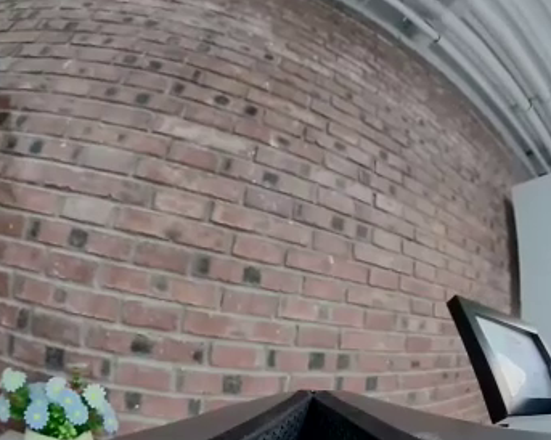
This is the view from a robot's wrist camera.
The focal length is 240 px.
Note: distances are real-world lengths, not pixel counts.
I'd like to know the distance between point 302,238 and point 98,391. Tell me briefly.
Around 49.4cm.
I'd like to know the distance between point 177,224 and point 367,371. Tell me briefly.
Around 57.7cm.
I'd like to know the distance between point 259,90 and point 444,212. Tell me briefly.
Around 75.0cm.
Give the depth of point 98,391 relative to the camera. Tell me briefly.
26.8cm, roughly.
How far does the camera sit from point 177,224? Tell me briefly.
The camera is 49.3cm from point 177,224.
Camera-to-point 314,387 range? Tell me briefly.
46.6cm or so.
How much distance separates the camera from point 302,238? Tell me briefly.
Close to 57.3cm.
